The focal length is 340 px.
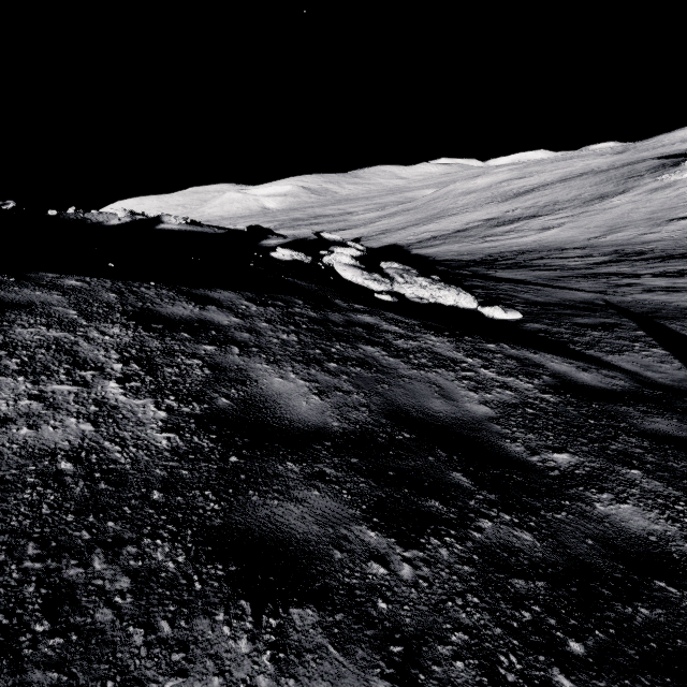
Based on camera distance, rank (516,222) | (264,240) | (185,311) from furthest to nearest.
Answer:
(516,222)
(264,240)
(185,311)

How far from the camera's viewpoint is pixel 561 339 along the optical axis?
6961mm

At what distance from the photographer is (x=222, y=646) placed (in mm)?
1423

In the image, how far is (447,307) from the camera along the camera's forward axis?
875 cm

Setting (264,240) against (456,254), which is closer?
(264,240)

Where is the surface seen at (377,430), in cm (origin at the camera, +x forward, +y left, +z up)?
(314, -31, -80)

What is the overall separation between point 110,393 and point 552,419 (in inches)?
173

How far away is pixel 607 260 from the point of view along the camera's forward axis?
16.2m

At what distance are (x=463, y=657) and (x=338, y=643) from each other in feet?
1.84

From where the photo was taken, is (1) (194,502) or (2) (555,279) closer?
(1) (194,502)

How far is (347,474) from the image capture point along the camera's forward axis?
2525mm

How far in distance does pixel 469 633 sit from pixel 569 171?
7131 centimetres

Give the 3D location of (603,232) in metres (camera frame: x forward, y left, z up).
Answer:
(21.98, -16.66, 7.11)

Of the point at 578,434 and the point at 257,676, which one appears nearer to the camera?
the point at 257,676

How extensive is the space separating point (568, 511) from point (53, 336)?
478 centimetres

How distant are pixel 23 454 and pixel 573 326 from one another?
9.11 meters

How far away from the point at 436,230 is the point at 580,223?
17.8 metres

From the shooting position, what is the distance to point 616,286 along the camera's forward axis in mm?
12336

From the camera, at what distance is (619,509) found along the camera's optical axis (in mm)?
2627

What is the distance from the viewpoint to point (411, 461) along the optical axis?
2809 millimetres

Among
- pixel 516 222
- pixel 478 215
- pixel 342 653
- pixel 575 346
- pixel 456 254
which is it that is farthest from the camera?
pixel 478 215

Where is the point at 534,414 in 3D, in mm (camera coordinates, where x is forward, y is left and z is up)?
(3895, -2160, -809)

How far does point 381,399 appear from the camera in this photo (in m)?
3.62
